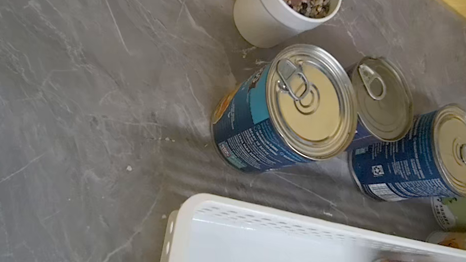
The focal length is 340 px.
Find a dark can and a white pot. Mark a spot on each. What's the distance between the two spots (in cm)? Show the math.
Dark can: at (384, 97), depth ≈ 30.1 cm
White pot: at (266, 21), depth ≈ 32.9 cm
Offset across the image ≈ 12.4 cm
Depth offset = 32.9 - 30.1 = 2.8 cm
Distance = √(offset across the image² + depth offset²) = √(12.4² + 2.8²) = 12.7 cm
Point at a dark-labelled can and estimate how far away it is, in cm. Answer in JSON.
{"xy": [428, 164], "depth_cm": 31.3}
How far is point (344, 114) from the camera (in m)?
0.27
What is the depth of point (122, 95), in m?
0.31
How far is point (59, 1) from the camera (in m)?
0.30
